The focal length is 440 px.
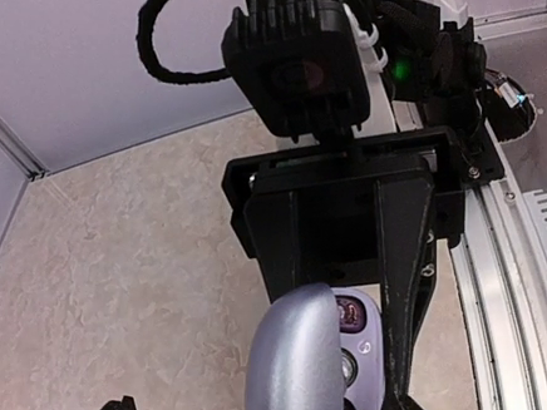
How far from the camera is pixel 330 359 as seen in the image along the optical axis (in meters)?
0.11

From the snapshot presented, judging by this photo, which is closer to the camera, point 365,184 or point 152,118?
point 365,184

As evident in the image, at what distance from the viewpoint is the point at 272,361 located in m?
0.11

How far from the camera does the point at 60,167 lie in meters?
0.87

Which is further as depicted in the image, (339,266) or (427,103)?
(427,103)

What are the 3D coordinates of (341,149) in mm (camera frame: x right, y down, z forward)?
(27, -22, 175)

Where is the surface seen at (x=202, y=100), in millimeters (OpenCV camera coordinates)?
(-122, -180, 745)

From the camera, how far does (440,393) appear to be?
0.32 meters

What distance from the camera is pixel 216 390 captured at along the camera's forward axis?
1.301ft

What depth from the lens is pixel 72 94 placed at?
72.4 cm

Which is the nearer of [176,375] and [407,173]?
[407,173]

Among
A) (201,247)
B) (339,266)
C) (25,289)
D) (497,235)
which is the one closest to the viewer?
(339,266)

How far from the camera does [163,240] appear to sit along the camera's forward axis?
0.55m

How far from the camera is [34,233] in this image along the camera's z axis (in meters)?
0.67

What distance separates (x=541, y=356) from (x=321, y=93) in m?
0.32

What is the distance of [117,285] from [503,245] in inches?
17.45

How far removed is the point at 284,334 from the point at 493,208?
1.209 feet

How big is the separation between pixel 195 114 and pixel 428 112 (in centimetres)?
43.7

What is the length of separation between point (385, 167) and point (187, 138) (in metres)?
0.54

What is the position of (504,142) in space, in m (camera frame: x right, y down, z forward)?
(0.261, -0.070, 0.450)

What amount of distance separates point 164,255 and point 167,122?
33.3 cm

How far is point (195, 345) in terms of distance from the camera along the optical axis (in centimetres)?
43.6

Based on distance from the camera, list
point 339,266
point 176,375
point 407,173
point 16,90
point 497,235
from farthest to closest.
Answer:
point 16,90 → point 176,375 → point 497,235 → point 339,266 → point 407,173
